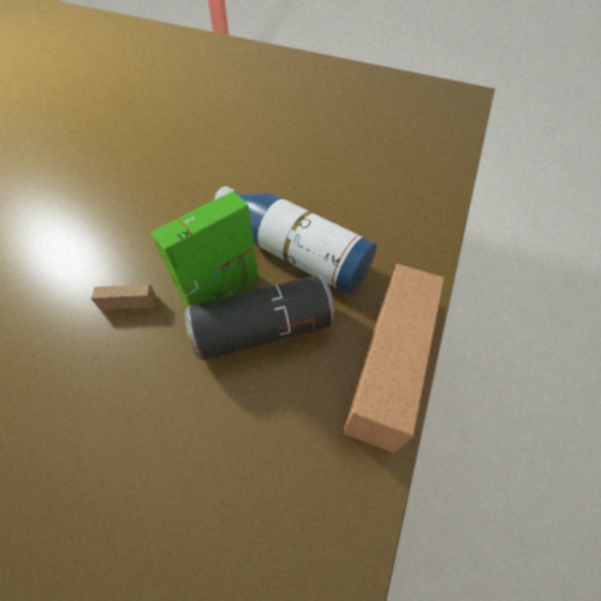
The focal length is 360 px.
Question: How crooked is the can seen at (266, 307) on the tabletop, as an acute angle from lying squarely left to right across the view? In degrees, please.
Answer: 18 degrees

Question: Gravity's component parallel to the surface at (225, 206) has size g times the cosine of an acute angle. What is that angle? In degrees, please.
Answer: 90 degrees

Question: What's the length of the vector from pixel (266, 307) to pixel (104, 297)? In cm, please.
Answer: 17.1 centimetres

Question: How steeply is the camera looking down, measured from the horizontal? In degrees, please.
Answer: 56 degrees

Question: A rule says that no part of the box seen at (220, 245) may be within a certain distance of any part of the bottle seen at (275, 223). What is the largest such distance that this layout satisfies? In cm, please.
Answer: 2.1 centimetres

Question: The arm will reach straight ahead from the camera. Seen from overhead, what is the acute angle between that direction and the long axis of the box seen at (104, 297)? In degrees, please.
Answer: 84 degrees

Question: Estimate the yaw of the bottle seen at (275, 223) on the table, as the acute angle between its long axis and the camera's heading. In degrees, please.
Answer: 57 degrees

